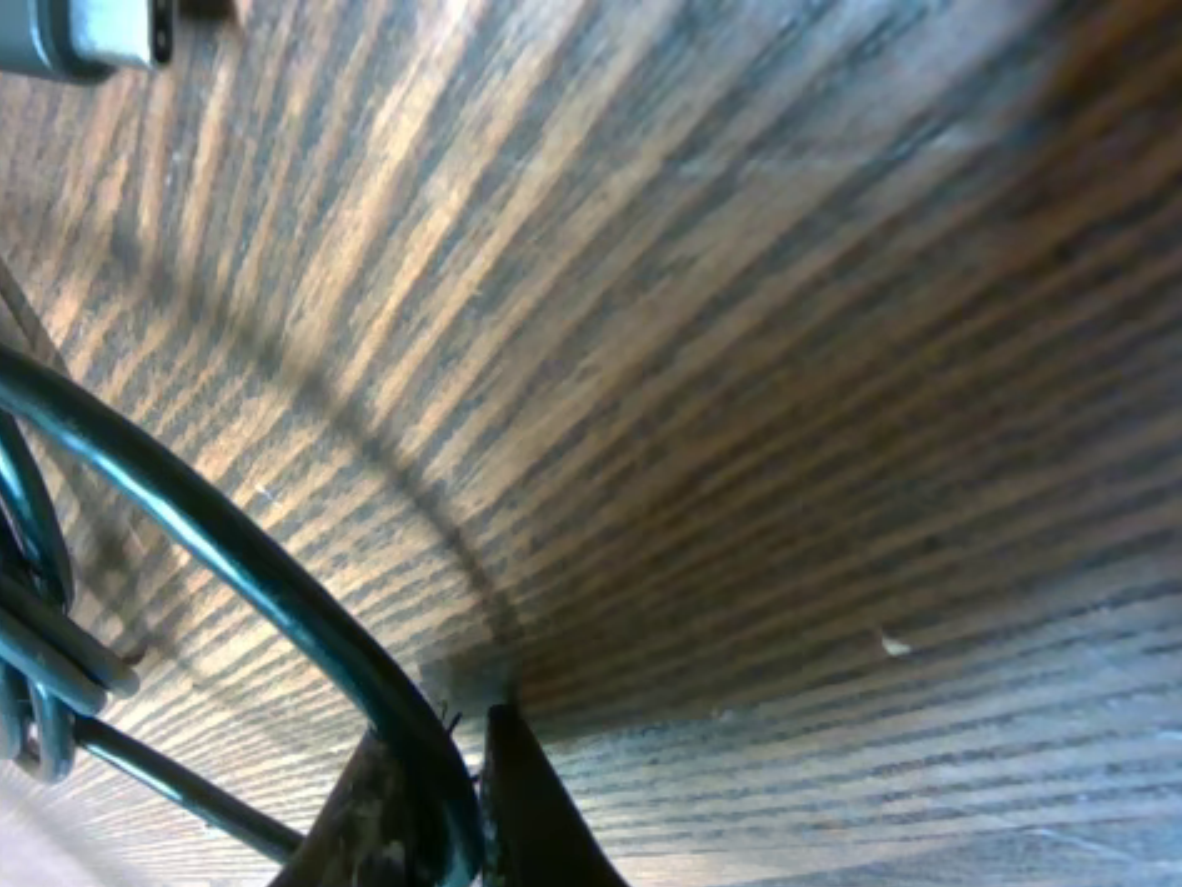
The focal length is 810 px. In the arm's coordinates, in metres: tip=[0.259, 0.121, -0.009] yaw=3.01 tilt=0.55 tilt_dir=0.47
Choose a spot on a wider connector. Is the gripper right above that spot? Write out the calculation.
Wider connector: pixel (58, 38)
Where the gripper would land: (486, 720)
Error right in the picture ≈ -0.028 m
Error up in the picture ≈ 0.074 m
Picture right, in the arm's axes = (cos(yaw), sin(yaw)) = (cos(3.01), sin(3.01)) = (-0.991, 0.131)
Picture up, in the arm's axes = (-sin(yaw), cos(yaw)) = (-0.131, -0.991)
Move = error right × picture right + error up × picture up = -0.028 × (-0.991, 0.131) + 0.074 × (-0.131, -0.991) = (0.018, -0.077) m
Goal = tip + move = (0.259, 0.121) + (0.018, -0.077) = (0.277, 0.044) m
Length of the move = √(0.018² + (-0.077)²) = 0.079 m
Lined up (within 0.02 m)? 0.079 ≥ 0.02, so no
